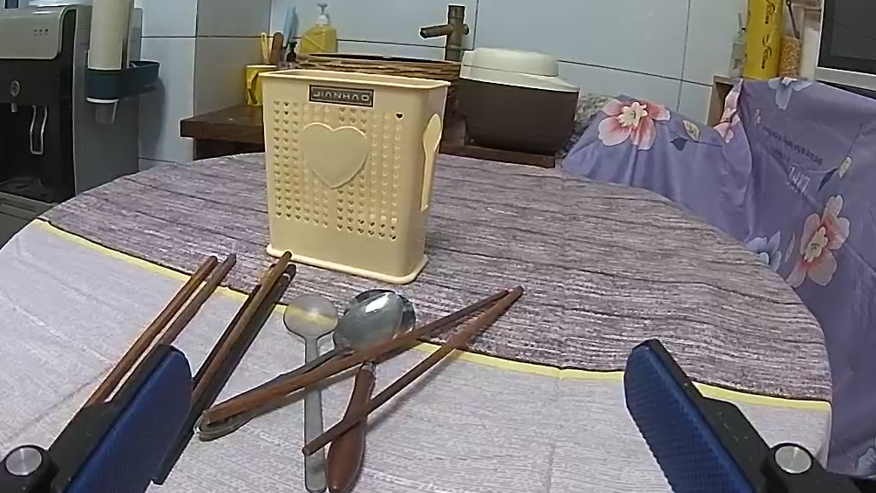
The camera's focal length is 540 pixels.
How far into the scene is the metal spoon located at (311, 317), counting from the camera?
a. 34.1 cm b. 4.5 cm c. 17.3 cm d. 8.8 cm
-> a
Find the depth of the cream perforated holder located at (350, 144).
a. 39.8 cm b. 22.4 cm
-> a
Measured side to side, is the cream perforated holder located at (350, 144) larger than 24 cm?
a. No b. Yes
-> a
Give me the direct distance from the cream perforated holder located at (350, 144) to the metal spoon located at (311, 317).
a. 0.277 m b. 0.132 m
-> b
